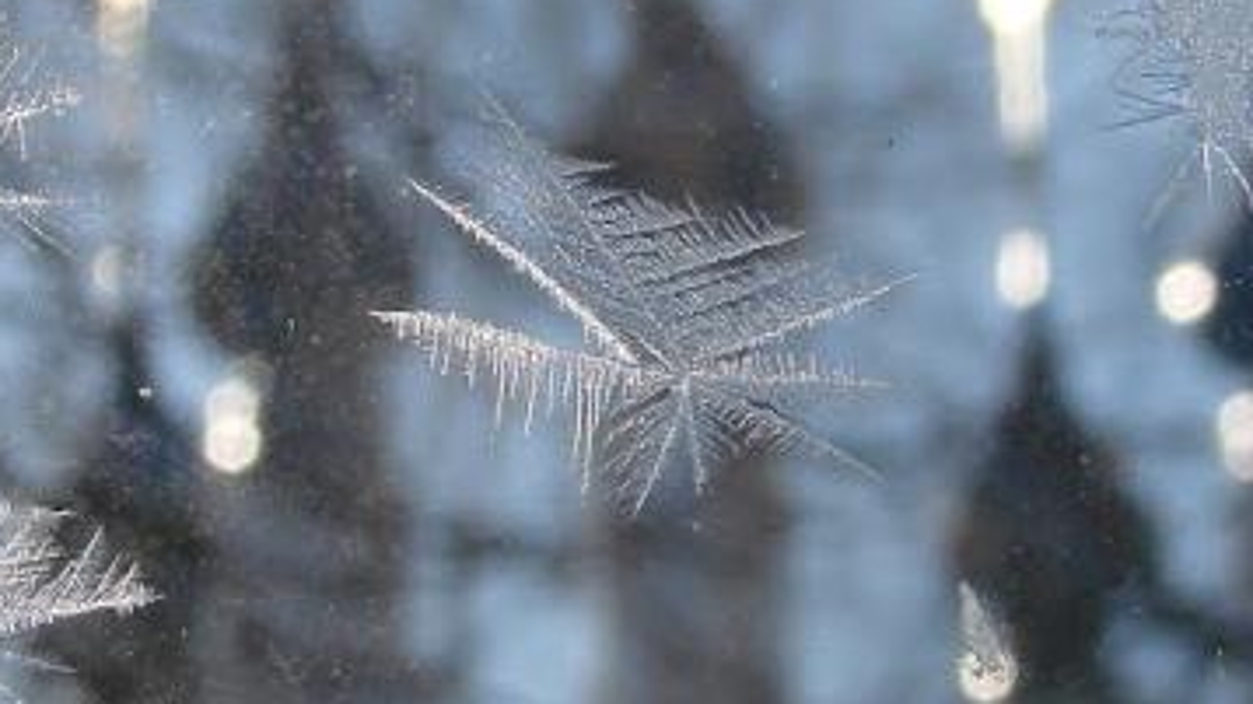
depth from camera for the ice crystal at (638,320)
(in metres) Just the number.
0.101
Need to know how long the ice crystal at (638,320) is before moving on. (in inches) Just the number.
0.9
